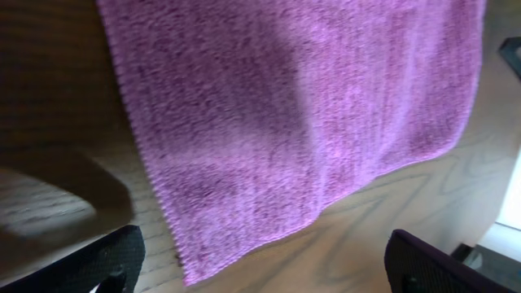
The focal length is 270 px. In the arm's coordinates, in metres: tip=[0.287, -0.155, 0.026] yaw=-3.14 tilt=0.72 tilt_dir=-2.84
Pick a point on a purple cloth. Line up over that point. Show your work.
Purple cloth: pixel (294, 96)
Where the gripper would land: (215, 207)
Error right in the image ~ 0.046 m
Error up in the image ~ 0.048 m
Image right, in the arm's axes = (cos(yaw), sin(yaw)) = (cos(-3.14), sin(-3.14)) = (-1.000, -0.002)
Image up, in the arm's axes = (-sin(yaw), cos(yaw)) = (0.002, -1.000)
Move = error right * image right + error up * image up = 0.046 * (-1.000, -0.002) + 0.048 * (0.002, -1.000) = (-0.046, -0.048) m
Target = tip + move = (0.287, -0.155) + (-0.046, -0.048) = (0.241, -0.203) m
Distance to move = sqrt((-0.046)**2 + (-0.048)**2) = 0.066 m
Lined up before the move (within 0.02 m)? 0.066 >= 0.02, so no
